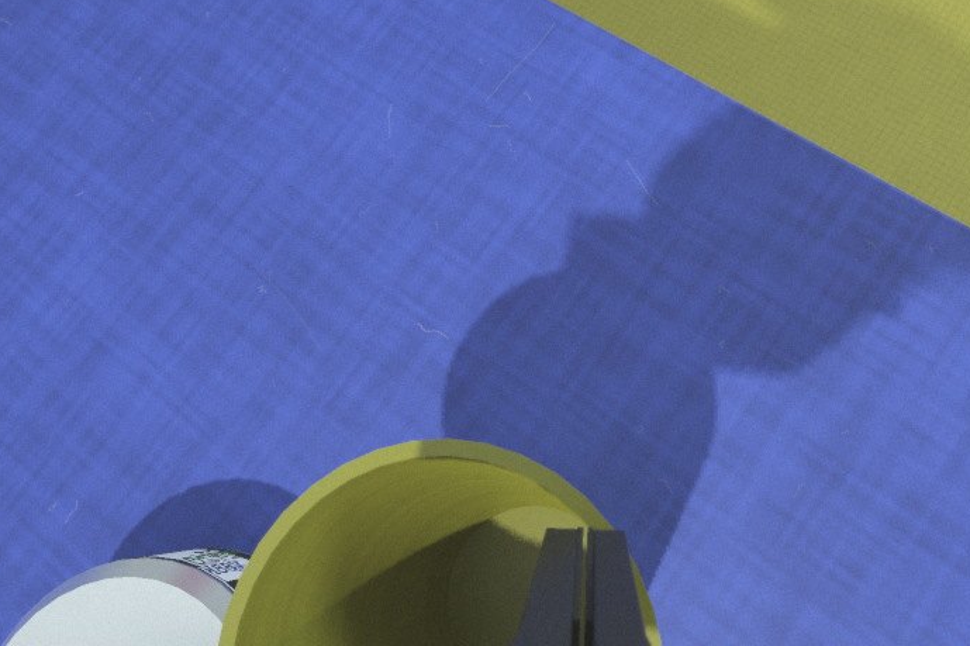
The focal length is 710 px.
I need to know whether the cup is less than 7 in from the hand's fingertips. Yes
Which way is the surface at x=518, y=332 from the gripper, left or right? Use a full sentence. To line up with the surface at x=518, y=332, the gripper must shift left.
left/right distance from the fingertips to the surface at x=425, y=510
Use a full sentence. Compared with the fingertips, the surface at x=425, y=510 sits off to the side by 1.5 in left.
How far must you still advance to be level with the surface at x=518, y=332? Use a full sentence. For the fingertips to be even with the surface at x=518, y=332, the arm must advance 4.0 in.
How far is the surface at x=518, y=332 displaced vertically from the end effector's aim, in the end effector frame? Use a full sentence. The TCP, moving up or down in the tool frame to center on the surface at x=518, y=332, needs to go 0.6 in up.
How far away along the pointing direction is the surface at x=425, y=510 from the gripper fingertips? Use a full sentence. For the fingertips to be even with the surface at x=425, y=510, the arm must advance 1.7 in.
